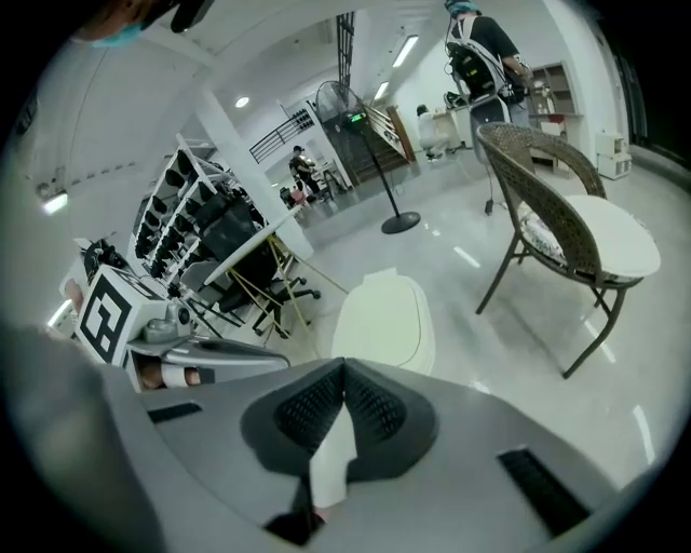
(1) Give me the depth of point (402,352). [centimeters] Return JSON.
Solution: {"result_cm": 26.9}
(2) How far back from the lens is point (484,258) in centimeters? Return JSON.
Solution: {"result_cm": 78.7}
(3) Pick the farther one: point (452,284) or point (333,213). Return JSON.
Solution: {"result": "point (333,213)"}
(4) Find the depth of point (458,360). [centimeters] Return JSON.
Solution: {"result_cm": 51.2}
